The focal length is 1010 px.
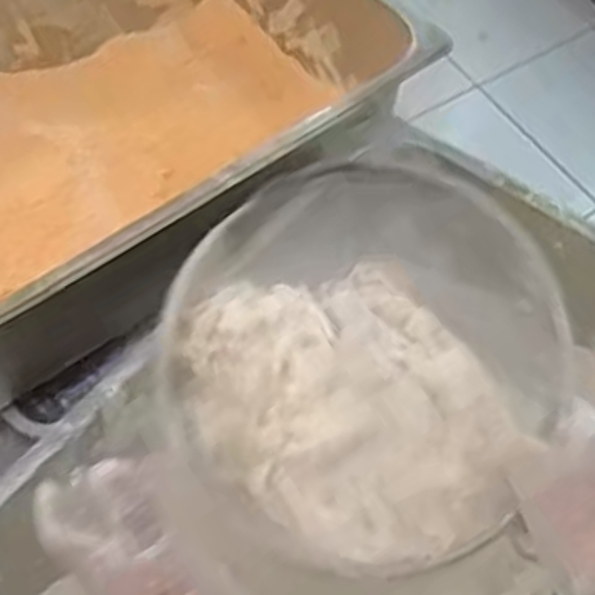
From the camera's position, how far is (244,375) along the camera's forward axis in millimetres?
594

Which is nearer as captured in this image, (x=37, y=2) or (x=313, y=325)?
(x=313, y=325)

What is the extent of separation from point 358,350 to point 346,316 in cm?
2.1

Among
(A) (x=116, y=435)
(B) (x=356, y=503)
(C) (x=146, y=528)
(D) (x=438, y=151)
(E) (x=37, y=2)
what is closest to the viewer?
(C) (x=146, y=528)

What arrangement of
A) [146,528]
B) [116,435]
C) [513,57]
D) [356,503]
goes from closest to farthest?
[146,528] → [356,503] → [116,435] → [513,57]

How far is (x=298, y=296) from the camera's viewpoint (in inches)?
23.30

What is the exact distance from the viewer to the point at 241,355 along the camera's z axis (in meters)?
0.598

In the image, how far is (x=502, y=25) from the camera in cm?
232.1

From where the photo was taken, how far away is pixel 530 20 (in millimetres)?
2300

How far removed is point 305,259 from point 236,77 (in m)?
0.278

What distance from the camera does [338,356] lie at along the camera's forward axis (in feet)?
1.902

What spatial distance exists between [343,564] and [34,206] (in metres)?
0.447

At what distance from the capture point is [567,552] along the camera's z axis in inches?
20.64

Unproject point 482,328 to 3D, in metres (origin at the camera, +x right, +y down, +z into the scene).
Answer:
(0.142, 0.024, 0.775)

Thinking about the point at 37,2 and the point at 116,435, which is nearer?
the point at 116,435

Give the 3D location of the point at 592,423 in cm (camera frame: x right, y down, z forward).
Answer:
(16.7, 7.1, 57.1)

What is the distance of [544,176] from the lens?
2.135 metres

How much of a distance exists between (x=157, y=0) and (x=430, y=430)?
63.2cm

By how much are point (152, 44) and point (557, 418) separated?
0.605 metres

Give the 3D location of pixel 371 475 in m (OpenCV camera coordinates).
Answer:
(0.042, 0.101, 0.576)

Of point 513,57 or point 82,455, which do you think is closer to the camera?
point 82,455

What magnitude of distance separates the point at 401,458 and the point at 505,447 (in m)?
0.060

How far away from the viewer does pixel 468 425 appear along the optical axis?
0.590 m
